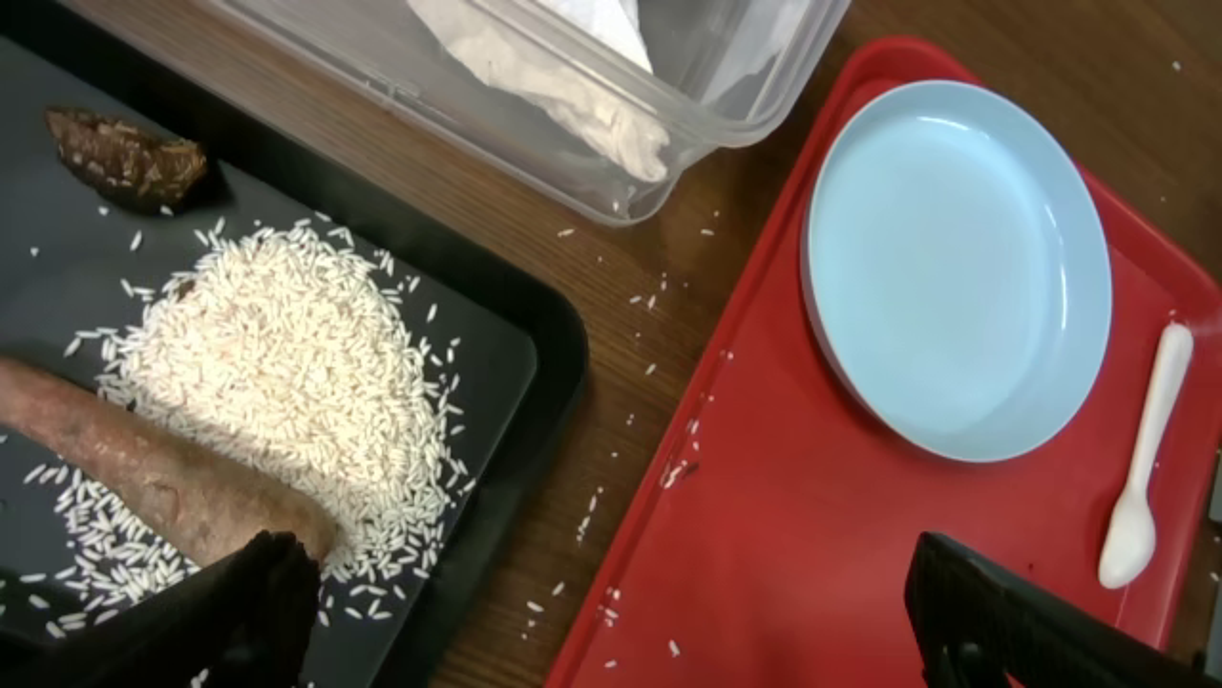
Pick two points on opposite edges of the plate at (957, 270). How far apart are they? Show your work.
True span ~ 18.3 cm
Opposite edges: (956, 83), (956, 457)
Span in the image = 457 - 83 = 374 px
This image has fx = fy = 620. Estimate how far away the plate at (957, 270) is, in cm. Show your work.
Distance = focal length * true span / span in the image = 620 * 18.3 / 374 = 30.3 cm
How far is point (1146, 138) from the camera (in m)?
0.38
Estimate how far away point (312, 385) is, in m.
0.22
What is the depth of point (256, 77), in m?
0.23
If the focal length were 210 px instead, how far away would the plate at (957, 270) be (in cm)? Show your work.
Distance = focal length * true span / span in the image = 210 * 18.3 / 374 = 10.3 cm
